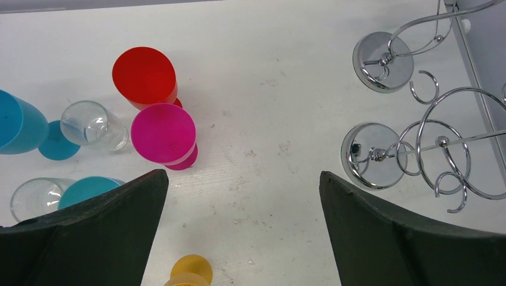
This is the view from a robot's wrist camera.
Should a gripper that must stay clear of the magenta cup at 164,130 avoid moving right from the blue cup at 23,122, as seen by the camera? Answer in JSON.
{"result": "yes"}
Suppose the red cup at 142,68 is to be moved into the blue cup at 23,122's column of the photo. Is the needed shift toward the left? Answer in JSON.
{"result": "yes"}
If you pan a magnifier upward starting at the photo's bottom edge, which of the red cup at 142,68 or the magenta cup at 164,130 does it pass over first? Answer in JSON.
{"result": "the magenta cup"}
In standard image coordinates, is the x value of the red cup at 142,68 greater than half the image width? Answer in JSON.
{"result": "no"}
Rotate the picture 90 degrees clockwise: which edge, bottom or top, is the magenta cup at 164,130 now closer to? Answer in JSON.
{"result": "top"}
